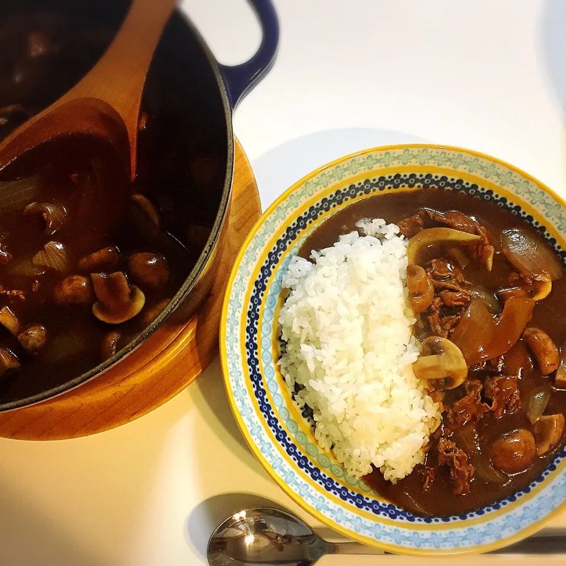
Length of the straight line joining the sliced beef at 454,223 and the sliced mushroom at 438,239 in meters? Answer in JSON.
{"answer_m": 0.014}
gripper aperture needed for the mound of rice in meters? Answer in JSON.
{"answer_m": 0.085}
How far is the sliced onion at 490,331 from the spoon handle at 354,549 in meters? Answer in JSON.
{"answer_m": 0.151}
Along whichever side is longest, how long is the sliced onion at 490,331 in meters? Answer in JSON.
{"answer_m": 0.052}
